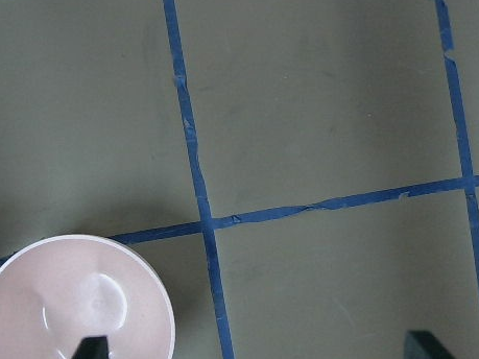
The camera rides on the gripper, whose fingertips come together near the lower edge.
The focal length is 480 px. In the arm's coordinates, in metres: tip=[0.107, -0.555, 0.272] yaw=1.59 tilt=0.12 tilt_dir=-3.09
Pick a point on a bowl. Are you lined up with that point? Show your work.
Bowl: pixel (72, 287)
Where the gripper would land: (233, 244)
Error right in the picture ~ -0.143 m
Error up in the picture ~ -0.034 m
Picture right, in the arm's axes = (cos(yaw), sin(yaw)) = (cos(1.59), sin(1.59)) = (-0.019, 1.000)
Picture up, in the arm's axes = (-sin(yaw), cos(yaw)) = (-1.000, -0.019)
Move = error right * picture right + error up * picture up = -0.143 * (-0.019, 1.000) + (-0.034) * (-1.000, -0.019) = (0.037, -0.142) m
Goal = tip + move = (0.107, -0.555) + (0.037, -0.142) = (0.144, -0.697) m
Distance to move = sqrt(0.037**2 + (-0.142)**2) = 0.147 m
Lined up (within 0.02 m)? 0.147 >= 0.02, so no
